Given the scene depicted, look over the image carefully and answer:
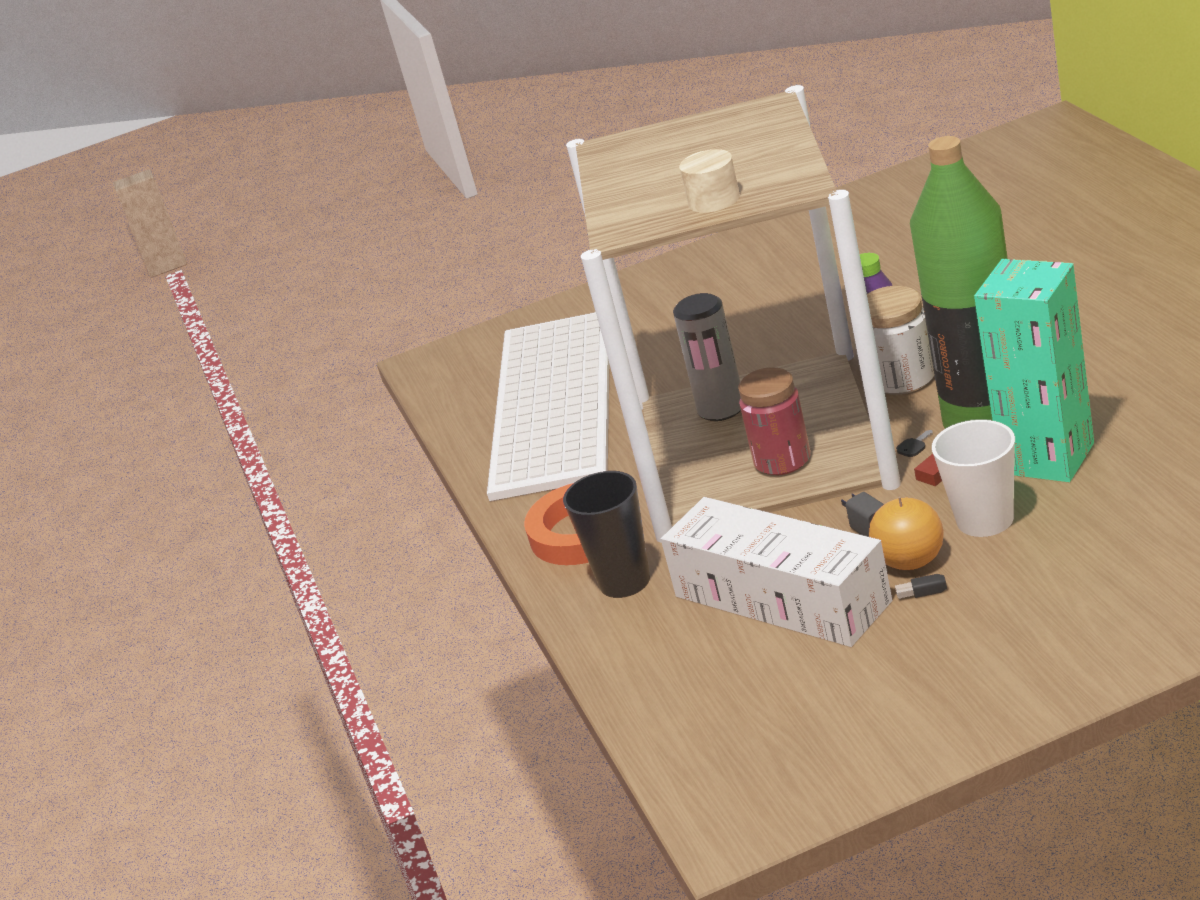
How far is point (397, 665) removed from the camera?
3441mm

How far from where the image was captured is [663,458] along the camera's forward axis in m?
2.058

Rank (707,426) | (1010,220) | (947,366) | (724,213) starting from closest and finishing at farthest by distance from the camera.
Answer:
(724,213) < (947,366) < (707,426) < (1010,220)

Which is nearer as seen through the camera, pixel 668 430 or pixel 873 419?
pixel 873 419

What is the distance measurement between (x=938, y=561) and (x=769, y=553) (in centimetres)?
17.0

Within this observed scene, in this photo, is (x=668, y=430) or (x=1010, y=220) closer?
(x=668, y=430)

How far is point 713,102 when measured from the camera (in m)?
5.246

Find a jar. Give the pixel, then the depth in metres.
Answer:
(900, 339), 2.028 metres

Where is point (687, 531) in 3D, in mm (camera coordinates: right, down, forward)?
(82, 77, 1824)

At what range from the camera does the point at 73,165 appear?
6.002 m

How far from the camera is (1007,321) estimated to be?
1799mm

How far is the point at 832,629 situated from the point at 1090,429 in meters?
0.364

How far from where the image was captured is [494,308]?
4521 mm

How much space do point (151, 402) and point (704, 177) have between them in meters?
2.977

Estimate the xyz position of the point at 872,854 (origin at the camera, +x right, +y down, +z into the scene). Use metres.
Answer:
(0.393, 0.583, 2.793)

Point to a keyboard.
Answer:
(550,408)

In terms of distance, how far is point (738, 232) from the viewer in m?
2.482

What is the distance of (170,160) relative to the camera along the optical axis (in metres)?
5.841

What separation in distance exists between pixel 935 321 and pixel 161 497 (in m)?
2.574
